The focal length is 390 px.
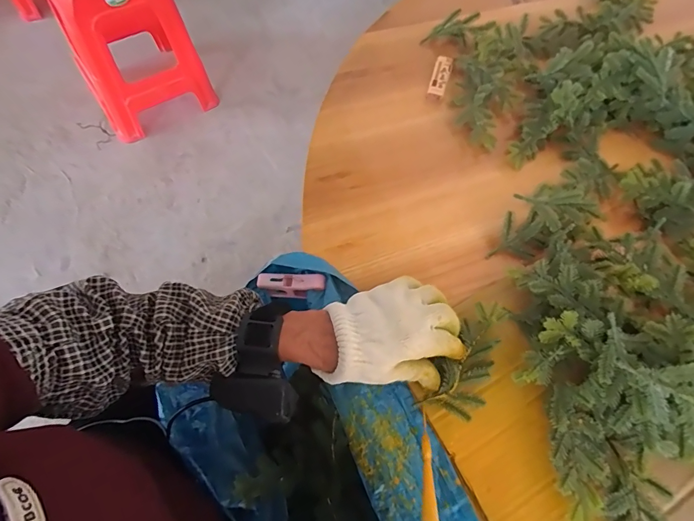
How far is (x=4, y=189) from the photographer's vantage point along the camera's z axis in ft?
4.016

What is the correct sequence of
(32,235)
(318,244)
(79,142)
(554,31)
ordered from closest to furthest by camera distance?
(318,244) < (554,31) < (32,235) < (79,142)

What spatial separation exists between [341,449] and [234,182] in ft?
3.653

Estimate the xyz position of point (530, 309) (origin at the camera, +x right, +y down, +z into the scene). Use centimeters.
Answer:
(18.1, 4.8, 38.4)

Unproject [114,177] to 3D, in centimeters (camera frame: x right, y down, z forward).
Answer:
(-80.1, -28.7, 133.8)

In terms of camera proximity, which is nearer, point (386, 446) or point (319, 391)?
point (386, 446)

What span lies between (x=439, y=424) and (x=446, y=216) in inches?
8.78

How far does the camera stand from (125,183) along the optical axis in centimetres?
133.8

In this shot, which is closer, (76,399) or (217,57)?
(76,399)

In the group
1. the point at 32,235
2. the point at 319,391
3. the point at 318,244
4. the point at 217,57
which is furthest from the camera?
the point at 217,57

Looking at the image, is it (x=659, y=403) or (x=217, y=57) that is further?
(x=217, y=57)

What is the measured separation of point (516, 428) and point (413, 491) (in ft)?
0.358

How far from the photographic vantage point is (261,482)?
1.422 ft

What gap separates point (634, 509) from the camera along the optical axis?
30.5 centimetres

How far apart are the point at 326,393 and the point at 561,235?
0.324m

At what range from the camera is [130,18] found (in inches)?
52.18

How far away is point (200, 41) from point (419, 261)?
1.537 metres

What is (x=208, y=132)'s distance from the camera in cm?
141.7

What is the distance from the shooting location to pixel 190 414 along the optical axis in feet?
1.554

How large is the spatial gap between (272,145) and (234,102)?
0.742 ft

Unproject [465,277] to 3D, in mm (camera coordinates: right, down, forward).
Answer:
(127, 18, 418)

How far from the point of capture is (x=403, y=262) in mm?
420

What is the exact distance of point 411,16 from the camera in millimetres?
635
